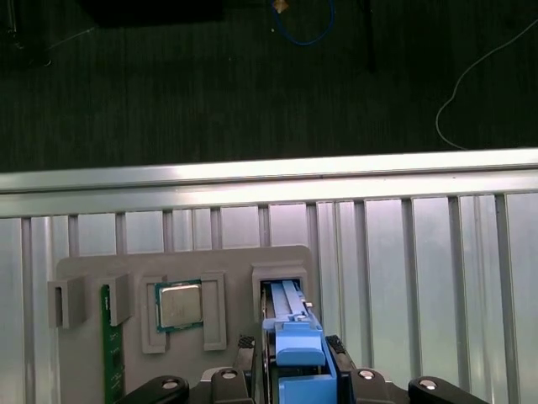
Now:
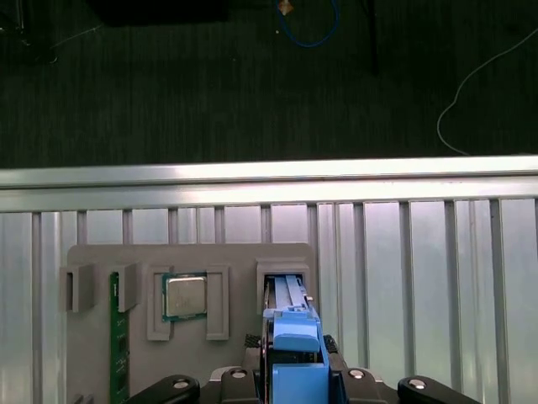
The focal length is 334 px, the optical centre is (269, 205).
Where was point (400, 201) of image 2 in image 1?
[402, 198]
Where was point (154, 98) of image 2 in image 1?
[150, 99]
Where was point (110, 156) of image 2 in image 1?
[107, 159]
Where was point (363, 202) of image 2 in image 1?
[364, 200]
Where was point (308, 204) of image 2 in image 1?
[308, 203]
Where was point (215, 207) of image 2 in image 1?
[211, 208]
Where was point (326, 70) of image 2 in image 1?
[323, 67]
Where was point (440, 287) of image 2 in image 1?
[446, 286]
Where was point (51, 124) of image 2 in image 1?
[47, 127]
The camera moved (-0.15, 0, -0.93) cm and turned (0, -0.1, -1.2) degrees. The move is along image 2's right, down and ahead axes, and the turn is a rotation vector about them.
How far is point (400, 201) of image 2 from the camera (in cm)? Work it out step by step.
Same point in image 1: (402, 198)
Lens distortion: small
Without the rotation = (402, 198) rotated by (0, 0.1, 1.2) degrees = (403, 201)
Parallax in x = 403 − 400 = 3 px, too small to triangulate
Estimated depth ≈ 28.6 cm
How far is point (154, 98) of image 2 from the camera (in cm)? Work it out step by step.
Same point in image 1: (150, 99)
Lens distortion: small
Without the rotation = (150, 99) rotated by (0, 0.1, 1.2) degrees = (153, 97)
Parallax in x = 153 − 154 = -1 px, too small to triangulate
Estimated depth ≈ 110.5 cm
